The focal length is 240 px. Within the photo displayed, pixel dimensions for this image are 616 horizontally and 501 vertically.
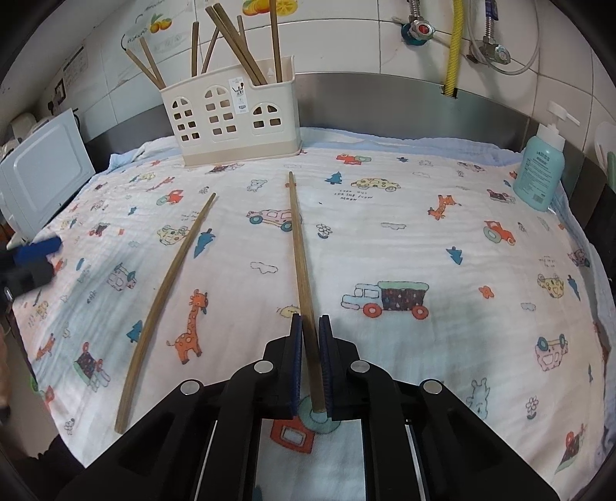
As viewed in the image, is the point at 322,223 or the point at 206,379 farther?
the point at 322,223

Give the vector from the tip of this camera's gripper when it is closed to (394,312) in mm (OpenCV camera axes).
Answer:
(52, -6, 7)

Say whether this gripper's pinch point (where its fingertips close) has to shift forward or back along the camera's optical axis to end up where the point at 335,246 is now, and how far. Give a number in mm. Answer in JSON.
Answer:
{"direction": "forward", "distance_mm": 49}

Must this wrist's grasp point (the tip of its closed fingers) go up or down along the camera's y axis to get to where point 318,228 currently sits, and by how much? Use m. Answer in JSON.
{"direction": "up", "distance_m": 0.064}

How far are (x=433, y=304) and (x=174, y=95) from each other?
1.258ft

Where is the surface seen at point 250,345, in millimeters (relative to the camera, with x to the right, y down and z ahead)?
(-33, 49, 130)

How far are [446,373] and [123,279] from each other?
26.3 cm

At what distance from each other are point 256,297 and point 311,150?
246 millimetres

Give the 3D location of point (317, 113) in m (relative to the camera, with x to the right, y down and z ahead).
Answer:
(0.017, -0.257, 0.353)

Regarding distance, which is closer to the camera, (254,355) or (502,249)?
(254,355)

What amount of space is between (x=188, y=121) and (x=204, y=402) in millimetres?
349

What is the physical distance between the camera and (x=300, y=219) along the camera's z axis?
204 mm

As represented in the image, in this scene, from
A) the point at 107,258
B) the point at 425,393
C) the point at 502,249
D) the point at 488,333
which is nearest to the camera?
the point at 425,393

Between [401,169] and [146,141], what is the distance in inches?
22.30

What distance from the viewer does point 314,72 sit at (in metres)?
0.305

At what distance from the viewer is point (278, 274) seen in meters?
0.165

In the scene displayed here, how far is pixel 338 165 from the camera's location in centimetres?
27.4

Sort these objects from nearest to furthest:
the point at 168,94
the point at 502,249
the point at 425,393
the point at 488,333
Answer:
the point at 425,393 → the point at 488,333 → the point at 502,249 → the point at 168,94

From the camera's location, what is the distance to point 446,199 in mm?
214

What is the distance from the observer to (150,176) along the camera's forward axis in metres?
0.331

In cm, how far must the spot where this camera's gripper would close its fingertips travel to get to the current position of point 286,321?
1.7

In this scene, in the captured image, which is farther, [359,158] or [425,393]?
[359,158]

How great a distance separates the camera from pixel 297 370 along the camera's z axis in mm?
81

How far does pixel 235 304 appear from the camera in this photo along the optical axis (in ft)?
0.494

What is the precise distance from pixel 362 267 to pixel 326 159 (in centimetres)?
18.8

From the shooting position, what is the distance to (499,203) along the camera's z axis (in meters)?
0.209

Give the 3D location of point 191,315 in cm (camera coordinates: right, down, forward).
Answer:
(-8.0, 3.7, 14.6)
